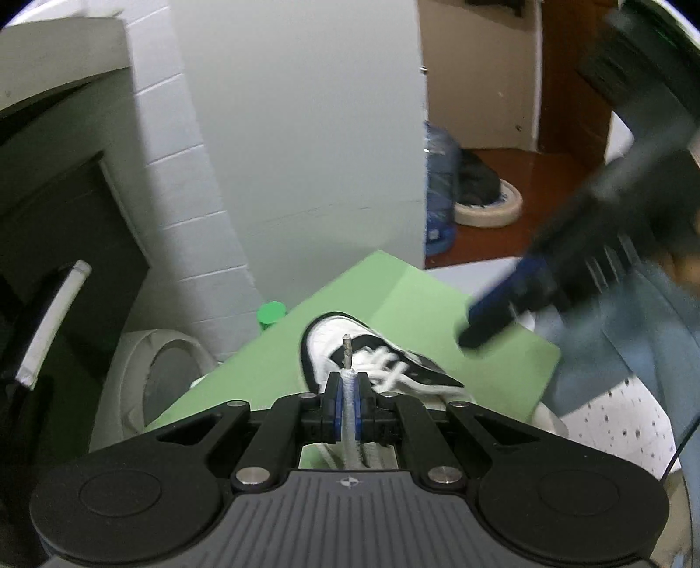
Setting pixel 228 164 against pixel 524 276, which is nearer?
pixel 524 276

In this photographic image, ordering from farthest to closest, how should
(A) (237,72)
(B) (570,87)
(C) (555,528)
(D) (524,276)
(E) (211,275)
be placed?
(B) (570,87)
(E) (211,275)
(A) (237,72)
(D) (524,276)
(C) (555,528)

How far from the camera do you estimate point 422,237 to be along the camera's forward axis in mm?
498

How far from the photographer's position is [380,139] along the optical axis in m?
0.379

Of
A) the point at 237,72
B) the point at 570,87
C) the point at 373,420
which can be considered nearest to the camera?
the point at 373,420

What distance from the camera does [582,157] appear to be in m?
1.480

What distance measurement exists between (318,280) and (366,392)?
0.422m

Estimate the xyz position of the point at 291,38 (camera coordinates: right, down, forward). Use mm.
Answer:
(-67, -300, 271)

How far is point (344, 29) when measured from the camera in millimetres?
271

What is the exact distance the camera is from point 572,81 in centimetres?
123.9

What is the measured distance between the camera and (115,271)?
13.17 inches

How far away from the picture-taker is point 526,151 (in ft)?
5.476

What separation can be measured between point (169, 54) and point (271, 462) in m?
0.426

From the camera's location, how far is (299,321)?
0.413m

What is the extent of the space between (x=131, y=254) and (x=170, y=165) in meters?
0.135

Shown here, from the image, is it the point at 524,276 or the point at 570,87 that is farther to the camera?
the point at 570,87

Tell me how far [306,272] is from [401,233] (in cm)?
16.2

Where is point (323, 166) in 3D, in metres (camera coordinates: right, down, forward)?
(-0.035, -0.179, 0.397)

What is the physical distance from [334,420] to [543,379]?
0.310 meters

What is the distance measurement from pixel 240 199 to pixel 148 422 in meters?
0.328

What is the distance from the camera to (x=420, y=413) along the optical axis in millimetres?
92

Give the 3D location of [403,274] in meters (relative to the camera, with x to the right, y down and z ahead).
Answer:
(0.075, -0.043, 0.455)

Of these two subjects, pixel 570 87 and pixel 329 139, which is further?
pixel 570 87
